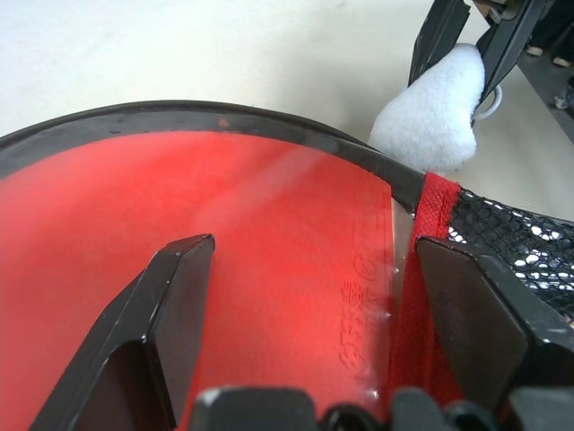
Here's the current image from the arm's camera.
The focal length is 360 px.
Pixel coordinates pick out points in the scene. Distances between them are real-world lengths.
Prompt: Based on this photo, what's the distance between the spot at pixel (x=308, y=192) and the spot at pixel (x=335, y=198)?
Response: approximately 1.0 centimetres

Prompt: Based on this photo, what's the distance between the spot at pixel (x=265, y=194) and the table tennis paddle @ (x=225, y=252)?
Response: approximately 2.6 centimetres

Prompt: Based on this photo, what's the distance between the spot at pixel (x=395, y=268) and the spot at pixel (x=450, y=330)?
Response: approximately 2.8 centimetres

